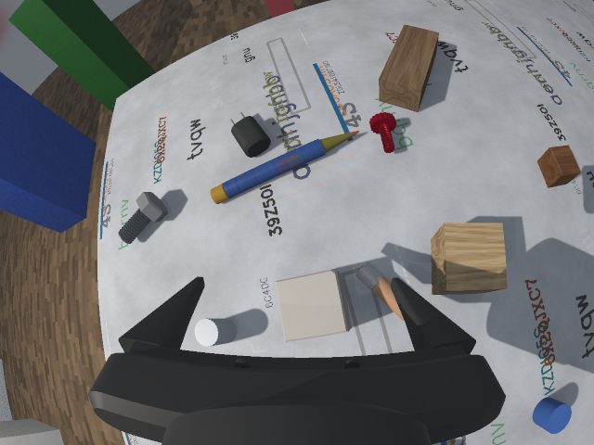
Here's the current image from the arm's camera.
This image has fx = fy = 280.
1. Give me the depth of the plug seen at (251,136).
~9.9 inches
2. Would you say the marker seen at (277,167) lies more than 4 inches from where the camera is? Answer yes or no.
yes
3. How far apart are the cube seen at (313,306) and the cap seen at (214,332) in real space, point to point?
~3.1 inches
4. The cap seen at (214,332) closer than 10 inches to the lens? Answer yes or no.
yes
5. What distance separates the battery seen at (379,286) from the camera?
~7.6 inches
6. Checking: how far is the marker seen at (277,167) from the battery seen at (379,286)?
~5.2 inches
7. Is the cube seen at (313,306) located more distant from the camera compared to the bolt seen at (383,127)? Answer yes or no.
no
